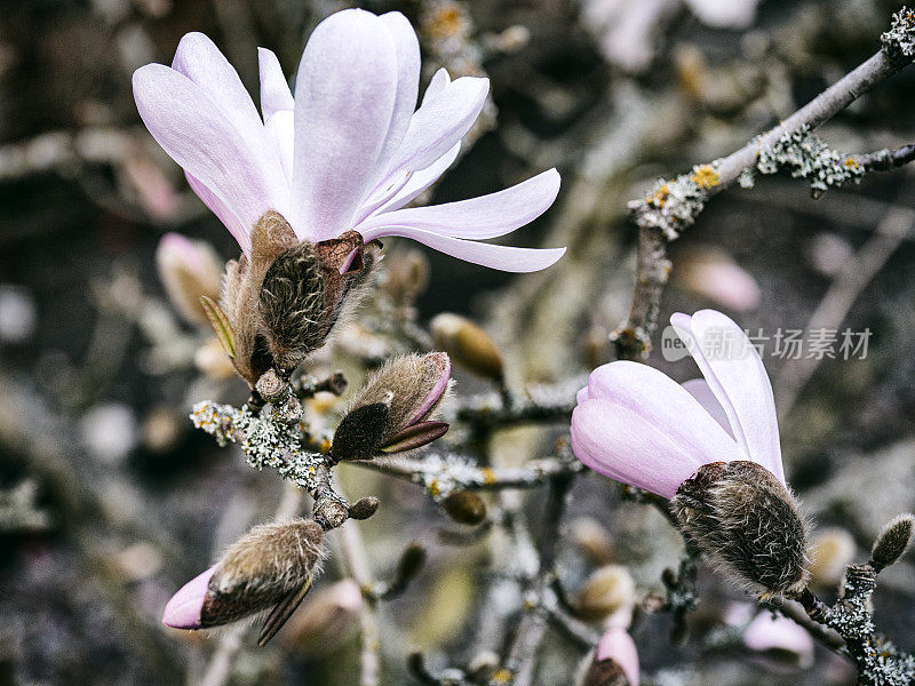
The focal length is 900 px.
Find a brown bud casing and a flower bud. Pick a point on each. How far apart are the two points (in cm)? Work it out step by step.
Brown bud casing: at (746, 525), depth ≈ 14.4 cm
Flower bud: at (252, 576), depth ≈ 13.4 cm
Difference across the image ≈ 7.7 cm
Depth difference = 14.4 - 13.4 = 1.0 cm
Straight-line distance = sqrt(difference across the image^2 + depth difference^2) = sqrt(7.7^2 + 1.0^2) = 7.8 cm
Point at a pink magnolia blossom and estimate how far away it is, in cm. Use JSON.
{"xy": [336, 143], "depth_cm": 13.4}
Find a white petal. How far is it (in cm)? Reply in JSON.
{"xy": [474, 213], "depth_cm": 14.6}
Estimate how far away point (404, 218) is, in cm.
14.6
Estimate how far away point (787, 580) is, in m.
0.15
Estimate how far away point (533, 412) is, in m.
0.22
